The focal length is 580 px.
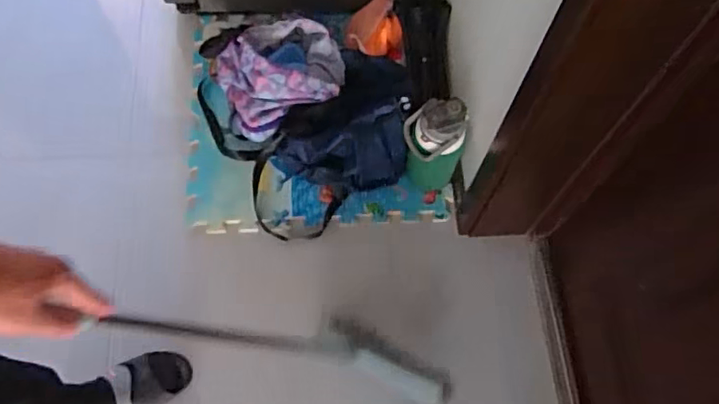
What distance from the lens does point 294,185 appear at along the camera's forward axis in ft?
4.197

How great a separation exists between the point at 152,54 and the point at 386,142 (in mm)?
678

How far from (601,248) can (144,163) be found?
1009mm

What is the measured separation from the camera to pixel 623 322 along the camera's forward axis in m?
1.136

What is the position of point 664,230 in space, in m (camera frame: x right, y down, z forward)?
(0.567, 0.053, 1.083)

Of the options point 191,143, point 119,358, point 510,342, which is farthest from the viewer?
point 191,143

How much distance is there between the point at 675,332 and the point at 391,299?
53.1 centimetres

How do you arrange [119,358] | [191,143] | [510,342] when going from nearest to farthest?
[119,358], [510,342], [191,143]

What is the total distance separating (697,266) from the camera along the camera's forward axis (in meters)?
1.057

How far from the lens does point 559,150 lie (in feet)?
3.341

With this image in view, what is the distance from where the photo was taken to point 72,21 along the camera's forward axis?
6.184 feet

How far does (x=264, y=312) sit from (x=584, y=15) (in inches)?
31.20

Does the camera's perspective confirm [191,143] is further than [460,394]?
Yes

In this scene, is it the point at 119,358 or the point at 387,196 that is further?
the point at 387,196

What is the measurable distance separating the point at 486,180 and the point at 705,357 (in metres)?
0.500

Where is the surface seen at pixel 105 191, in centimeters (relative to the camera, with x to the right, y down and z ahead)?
(-57.2, -2.4, 131.4)

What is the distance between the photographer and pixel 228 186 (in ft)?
4.216

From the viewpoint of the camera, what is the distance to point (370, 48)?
1285 millimetres

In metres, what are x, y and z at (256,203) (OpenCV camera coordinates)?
(-0.228, 0.003, 1.282)

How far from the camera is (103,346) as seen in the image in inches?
42.09

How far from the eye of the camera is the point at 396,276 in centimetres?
119.7

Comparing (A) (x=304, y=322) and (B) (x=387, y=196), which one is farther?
(B) (x=387, y=196)

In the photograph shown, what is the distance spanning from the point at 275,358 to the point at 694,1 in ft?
3.000
